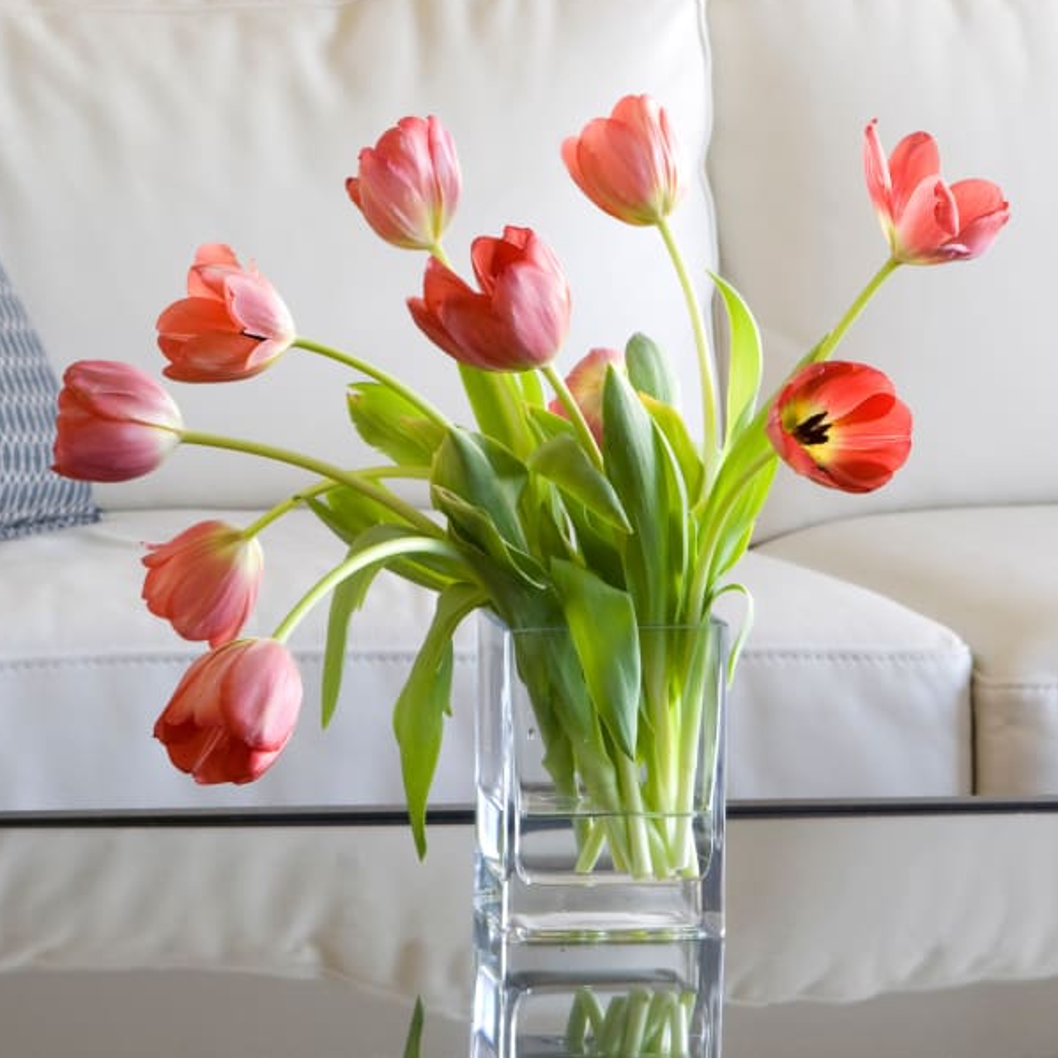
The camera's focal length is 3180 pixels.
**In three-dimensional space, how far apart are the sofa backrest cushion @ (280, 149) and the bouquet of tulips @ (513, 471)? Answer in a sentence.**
The real-world distance between the sofa backrest cushion @ (280, 149) and the bouquet of tulips @ (513, 471) is approximately 91.9 centimetres.

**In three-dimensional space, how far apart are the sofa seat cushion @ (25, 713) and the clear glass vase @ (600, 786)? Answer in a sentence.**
The real-world distance between the sofa seat cushion @ (25, 713) and the clear glass vase @ (600, 786) is approximately 50.9 centimetres.

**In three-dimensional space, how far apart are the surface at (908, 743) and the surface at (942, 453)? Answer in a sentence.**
The real-world distance between the surface at (908, 743) and the surface at (942, 453) is approximately 49.1 centimetres.

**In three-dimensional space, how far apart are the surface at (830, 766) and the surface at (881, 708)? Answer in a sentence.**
The real-world distance between the surface at (830, 766) and the surface at (881, 708) is approximately 4.2 centimetres.

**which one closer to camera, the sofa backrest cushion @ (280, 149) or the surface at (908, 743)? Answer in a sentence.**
The nearer to the camera, of the sofa backrest cushion @ (280, 149) and the surface at (908, 743), is the surface at (908, 743).

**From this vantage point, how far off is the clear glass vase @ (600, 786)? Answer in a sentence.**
The range from the camera to the clear glass vase @ (600, 786) is 115.0 centimetres.

